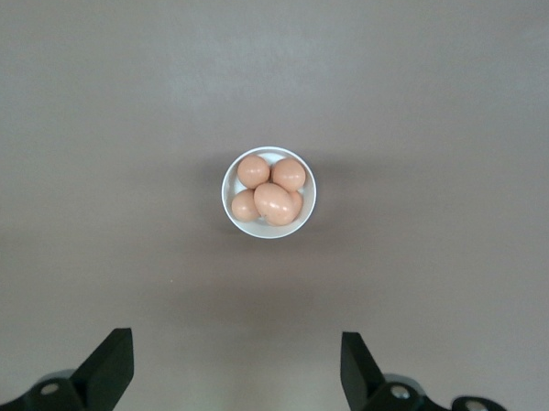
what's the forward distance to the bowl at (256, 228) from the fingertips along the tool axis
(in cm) Approx. 29.8 centimetres.
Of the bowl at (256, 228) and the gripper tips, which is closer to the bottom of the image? The gripper tips.
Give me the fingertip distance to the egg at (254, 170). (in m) roughly 0.284 metres
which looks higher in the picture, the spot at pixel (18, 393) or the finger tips The finger tips.
